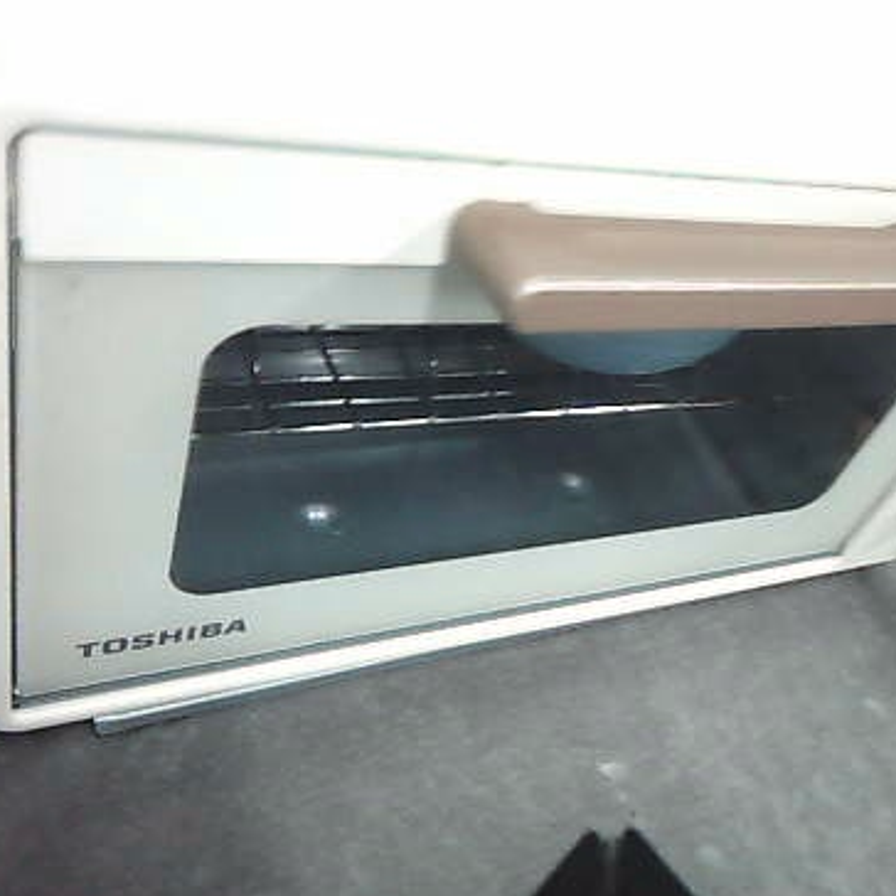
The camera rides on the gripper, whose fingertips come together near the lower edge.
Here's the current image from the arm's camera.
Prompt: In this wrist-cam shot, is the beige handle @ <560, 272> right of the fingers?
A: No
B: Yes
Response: A

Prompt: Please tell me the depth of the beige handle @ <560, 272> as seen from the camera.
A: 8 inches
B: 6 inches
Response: A

